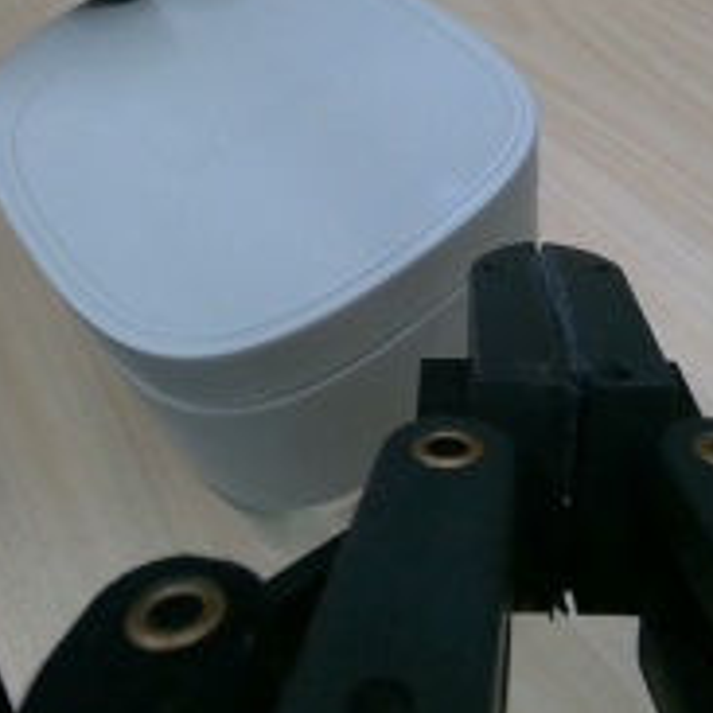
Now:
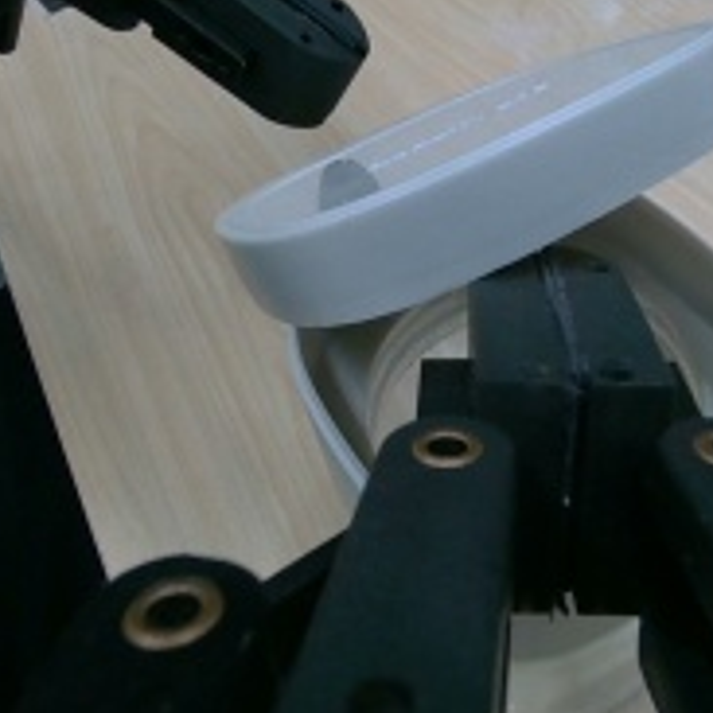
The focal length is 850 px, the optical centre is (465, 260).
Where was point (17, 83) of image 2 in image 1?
out of view
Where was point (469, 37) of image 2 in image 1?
out of view
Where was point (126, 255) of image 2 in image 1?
out of view
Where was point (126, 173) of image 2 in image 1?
out of view
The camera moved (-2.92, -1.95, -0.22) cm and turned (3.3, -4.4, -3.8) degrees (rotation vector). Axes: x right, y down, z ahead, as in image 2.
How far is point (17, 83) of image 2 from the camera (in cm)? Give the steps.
In image 1: out of view, so can't triangulate
Depth ≈ 38.3 cm
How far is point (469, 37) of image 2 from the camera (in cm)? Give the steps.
In image 1: out of view, so can't triangulate
Depth ≈ 37.9 cm
